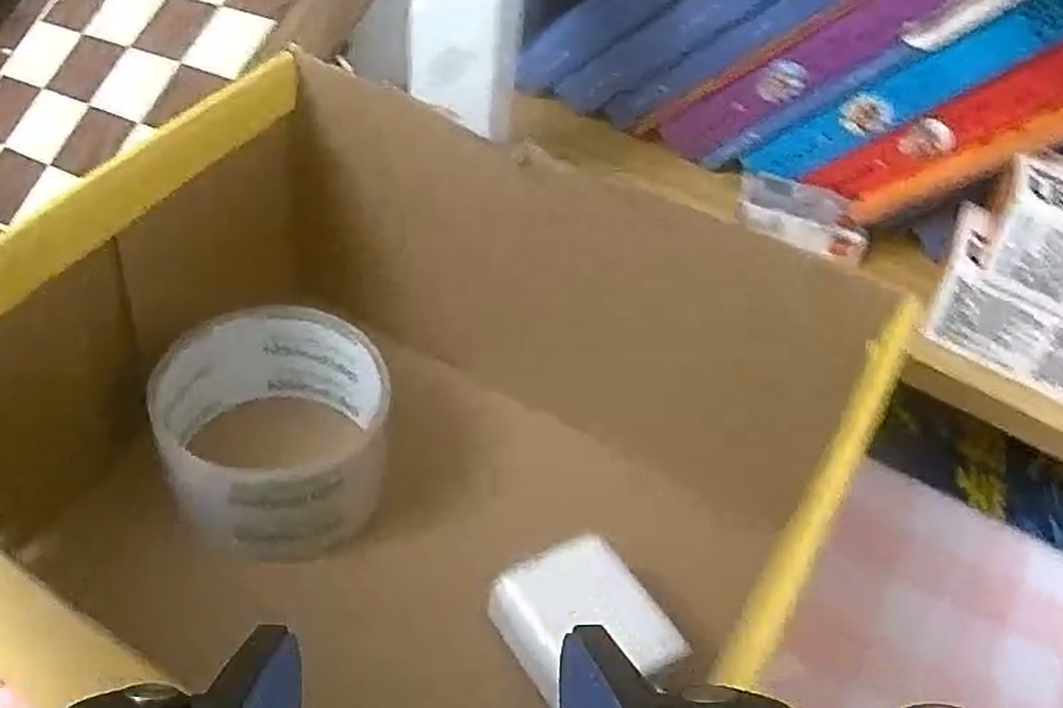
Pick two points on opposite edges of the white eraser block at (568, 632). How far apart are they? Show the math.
True size ≈ 4.5 cm
Endpoints: (521, 666), (639, 583)
Size in the image = √((639 - 521)² + (666 - 583)²) = 144 px
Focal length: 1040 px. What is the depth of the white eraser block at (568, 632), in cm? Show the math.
Distance from the camera = focal length × true size / size in the image = 1040 × 4.5 / 144 = 32.5 cm
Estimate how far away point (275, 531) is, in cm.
33.7
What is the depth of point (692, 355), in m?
0.344
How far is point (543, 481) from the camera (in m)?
0.380
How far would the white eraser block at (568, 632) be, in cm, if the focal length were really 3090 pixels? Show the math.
Distance from the camera = focal length × true size / size in the image = 3090 × 4.5 / 144 = 96.6 cm
